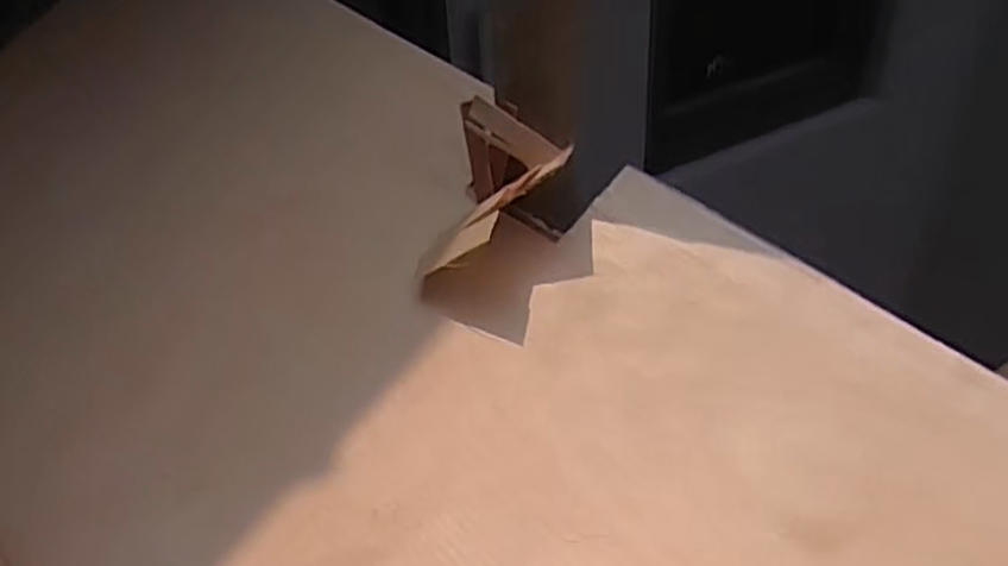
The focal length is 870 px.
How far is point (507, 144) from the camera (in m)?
0.507
